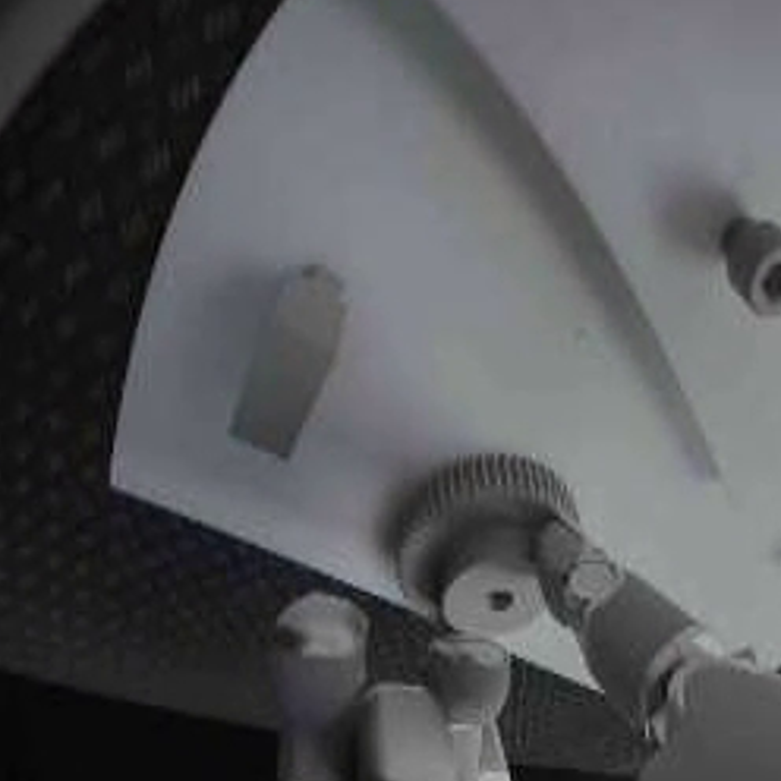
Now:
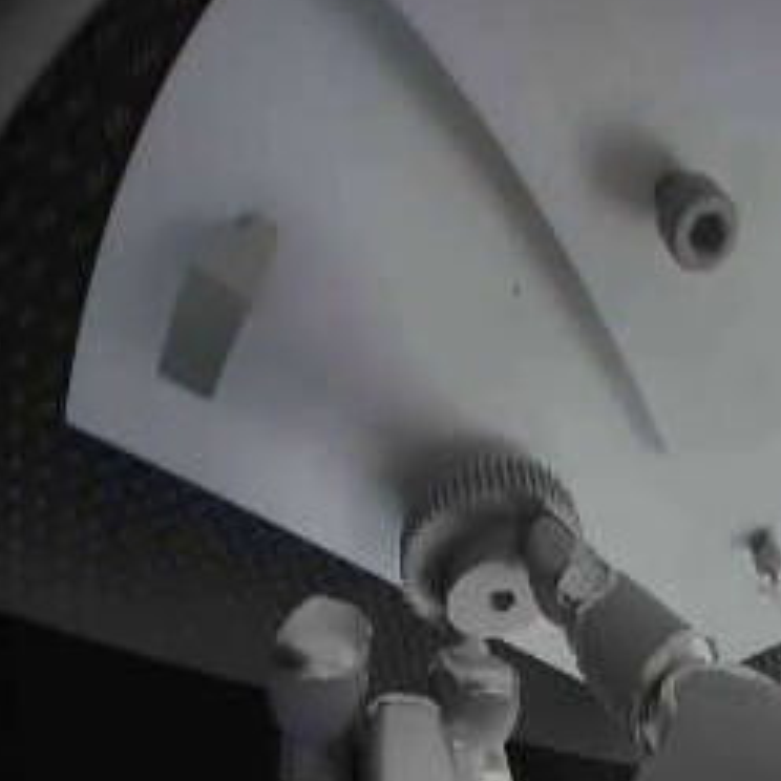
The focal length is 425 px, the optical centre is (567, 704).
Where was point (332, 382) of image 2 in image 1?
[396, 434]
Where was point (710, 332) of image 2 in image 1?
[764, 365]
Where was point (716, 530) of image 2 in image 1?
[762, 547]
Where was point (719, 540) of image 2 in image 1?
[764, 556]
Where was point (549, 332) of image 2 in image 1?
[612, 374]
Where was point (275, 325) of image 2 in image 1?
[338, 379]
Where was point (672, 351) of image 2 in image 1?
[730, 386]
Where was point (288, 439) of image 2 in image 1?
[348, 492]
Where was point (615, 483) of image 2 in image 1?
[668, 513]
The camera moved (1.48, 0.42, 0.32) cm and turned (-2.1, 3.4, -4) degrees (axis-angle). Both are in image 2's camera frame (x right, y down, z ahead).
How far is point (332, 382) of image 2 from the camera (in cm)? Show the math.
In image 1: (396, 434)
Lens distortion: too large to triangulate
Depth by eye ~ 8.5 cm
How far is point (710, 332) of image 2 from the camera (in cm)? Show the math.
In image 1: (764, 365)
Lens distortion: too large to triangulate
Depth by eye ~ 8.6 cm
